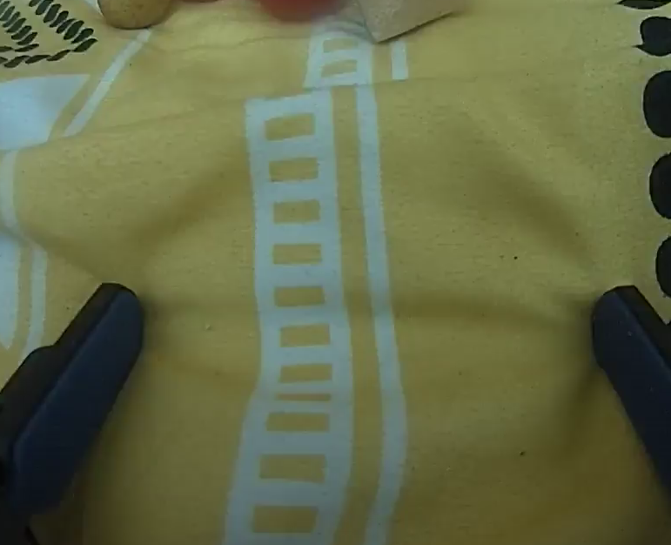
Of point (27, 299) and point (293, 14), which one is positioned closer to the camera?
point (27, 299)

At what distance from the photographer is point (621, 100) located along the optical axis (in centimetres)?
10.3

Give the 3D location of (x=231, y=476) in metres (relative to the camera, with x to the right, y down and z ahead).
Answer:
(-0.018, 0.037, 0.089)

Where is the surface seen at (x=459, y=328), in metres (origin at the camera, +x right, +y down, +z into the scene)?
(0.023, 0.011, 0.099)

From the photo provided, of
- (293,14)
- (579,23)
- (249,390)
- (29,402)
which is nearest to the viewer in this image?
(29,402)

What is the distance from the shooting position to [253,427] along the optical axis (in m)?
0.093

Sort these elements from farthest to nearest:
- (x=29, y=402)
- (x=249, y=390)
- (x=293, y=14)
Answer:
(x=293, y=14) → (x=249, y=390) → (x=29, y=402)

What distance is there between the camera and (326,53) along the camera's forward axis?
0.131 metres

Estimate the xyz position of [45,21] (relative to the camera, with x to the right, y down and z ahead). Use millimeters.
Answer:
(-100, -79, 147)

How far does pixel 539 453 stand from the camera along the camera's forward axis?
0.293 feet

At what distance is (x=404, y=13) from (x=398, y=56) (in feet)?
0.039

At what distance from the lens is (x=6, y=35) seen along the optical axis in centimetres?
14.4

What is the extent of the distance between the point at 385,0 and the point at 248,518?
0.119 meters

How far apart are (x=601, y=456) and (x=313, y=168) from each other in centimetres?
8.1

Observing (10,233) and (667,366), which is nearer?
(667,366)

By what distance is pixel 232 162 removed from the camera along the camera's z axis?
109mm

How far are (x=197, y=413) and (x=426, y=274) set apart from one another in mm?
50

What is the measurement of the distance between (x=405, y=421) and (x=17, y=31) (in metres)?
0.168

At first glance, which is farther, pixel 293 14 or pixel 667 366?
pixel 293 14

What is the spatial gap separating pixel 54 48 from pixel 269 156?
8.8cm

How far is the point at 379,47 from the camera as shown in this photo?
5.06 inches

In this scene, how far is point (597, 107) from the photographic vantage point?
104 millimetres

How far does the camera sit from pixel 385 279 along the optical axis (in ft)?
0.336
